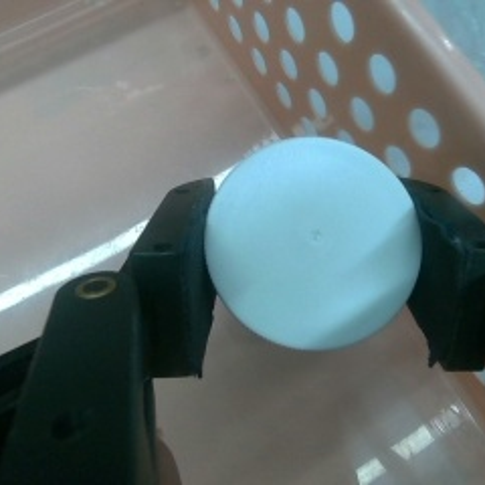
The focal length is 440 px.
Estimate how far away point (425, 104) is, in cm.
8.8
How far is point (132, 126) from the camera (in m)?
0.16
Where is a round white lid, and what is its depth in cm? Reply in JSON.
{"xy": [312, 243], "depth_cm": 8.6}
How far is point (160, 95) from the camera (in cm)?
16.3
